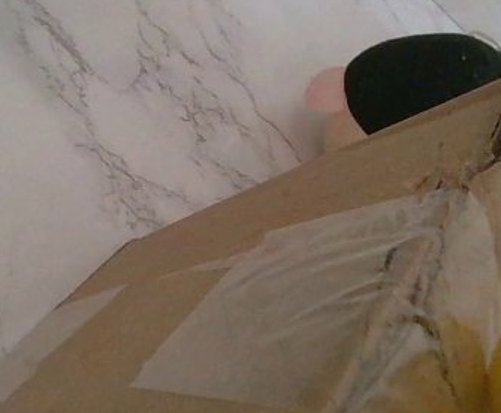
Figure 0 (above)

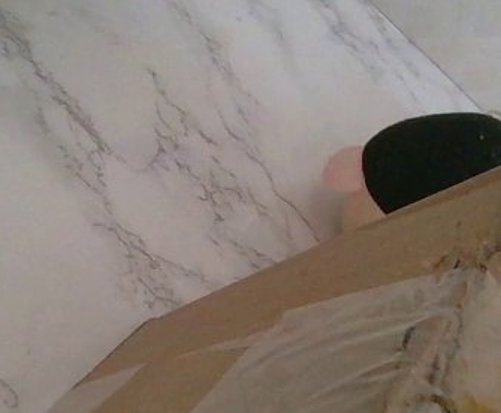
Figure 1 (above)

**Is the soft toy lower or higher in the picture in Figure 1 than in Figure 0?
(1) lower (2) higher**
(1) lower

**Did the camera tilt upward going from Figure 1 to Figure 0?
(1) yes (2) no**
(2) no

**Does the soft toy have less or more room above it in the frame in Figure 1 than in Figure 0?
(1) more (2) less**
(1) more

